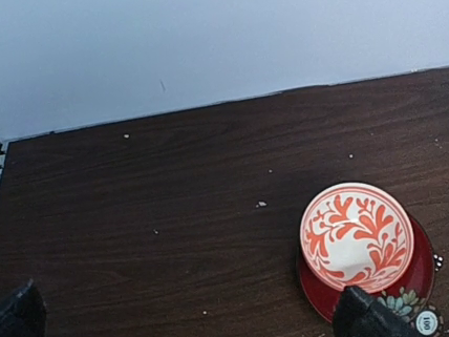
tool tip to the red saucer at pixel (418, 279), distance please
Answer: about 33.2 centimetres
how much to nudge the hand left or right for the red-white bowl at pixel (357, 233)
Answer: right by 17.8 centimetres
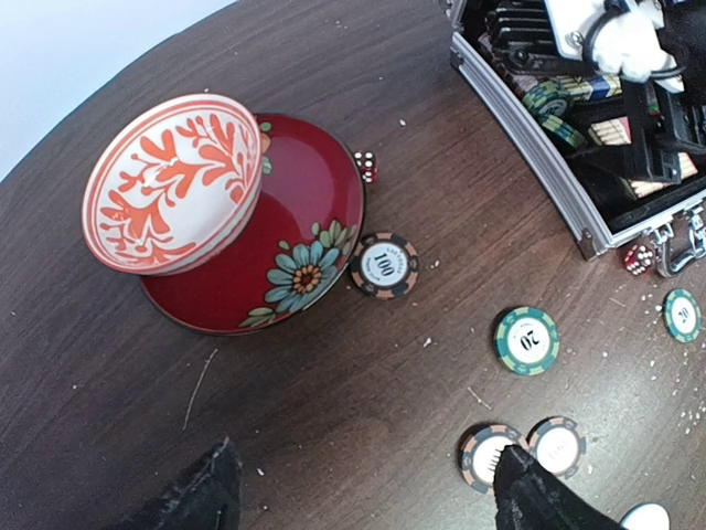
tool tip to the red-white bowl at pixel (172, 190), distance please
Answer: about 21.2 centimetres
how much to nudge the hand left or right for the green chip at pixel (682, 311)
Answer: right by 22.9 centimetres
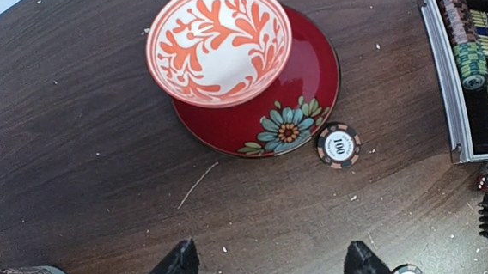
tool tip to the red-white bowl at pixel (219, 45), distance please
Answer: about 20.7 centimetres
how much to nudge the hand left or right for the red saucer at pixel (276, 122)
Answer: right by 0.5 centimetres
